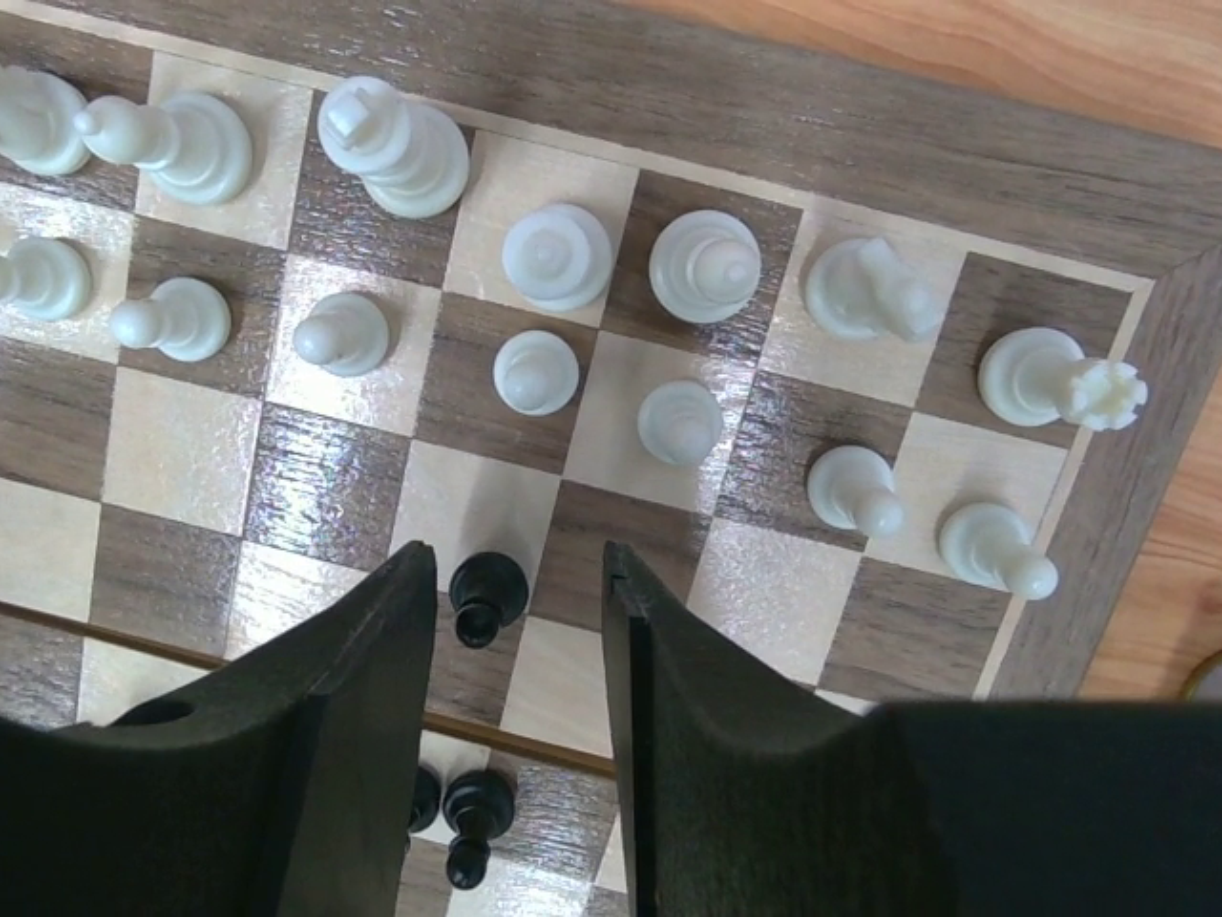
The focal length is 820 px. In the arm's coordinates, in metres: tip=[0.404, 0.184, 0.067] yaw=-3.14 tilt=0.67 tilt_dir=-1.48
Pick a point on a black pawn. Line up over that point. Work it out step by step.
Black pawn: at (487, 581)
Spot straight below the gripper: (526, 534)
Error right in the image ≈ -0.006 m
Error up in the image ≈ -0.008 m
Image right, in the arm's axes = (cos(yaw), sin(yaw)) = (cos(-3.14), sin(-3.14)) = (-1.000, -0.002)
Image up, in the arm's axes = (-sin(yaw), cos(yaw)) = (0.002, -1.000)
Move = error right × image right + error up × image up = -0.006 × (-1.000, -0.002) + (-0.008) × (0.002, -1.000) = (0.006, 0.008) m
New position = tip + move = (0.404, 0.184) + (0.006, 0.008) = (0.410, 0.192) m
Length of the move = √(0.006² + 0.008²) = 0.010 m
Lined up before moving (within 0.02 m)? 0.010 < 0.02, so yes
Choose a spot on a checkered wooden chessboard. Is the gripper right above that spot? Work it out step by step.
Checkered wooden chessboard: at (104, 486)
Spot straight below the gripper: (526, 534)
Error right in the image ≈ -0.088 m
Error up in the image ≈ 0.008 m
Image right, in the arm's axes = (cos(yaw), sin(yaw)) = (cos(-3.14), sin(-3.14)) = (-1.000, -0.002)
Image up, in the arm's axes = (-sin(yaw), cos(yaw)) = (0.002, -1.000)
Move = error right × image right + error up × image up = -0.088 × (-1.000, -0.002) + 0.008 × (0.002, -1.000) = (0.088, -0.008) m
New position = tip + move = (0.404, 0.184) + (0.088, -0.008) = (0.492, 0.176) m
Length of the move = √(0.088² + (-0.008)²) = 0.088 m
Lined up (within 0.02 m)? 0.088 ≥ 0.02, so no
